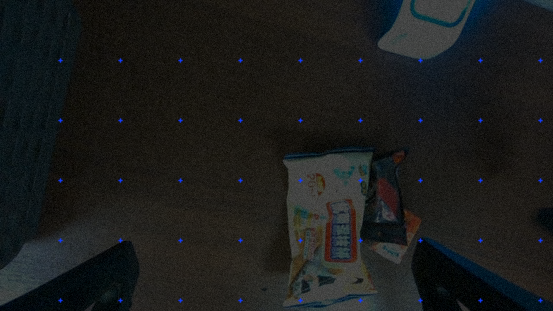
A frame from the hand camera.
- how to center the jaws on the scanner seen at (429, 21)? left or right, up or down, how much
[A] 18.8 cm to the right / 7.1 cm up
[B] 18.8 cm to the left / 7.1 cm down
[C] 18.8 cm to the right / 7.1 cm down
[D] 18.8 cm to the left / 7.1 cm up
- [A]
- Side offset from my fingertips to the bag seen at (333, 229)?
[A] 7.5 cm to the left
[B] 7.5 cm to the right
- [B]
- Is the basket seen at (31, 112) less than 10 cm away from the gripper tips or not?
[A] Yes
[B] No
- [B]
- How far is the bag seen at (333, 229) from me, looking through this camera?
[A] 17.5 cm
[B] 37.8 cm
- [B]
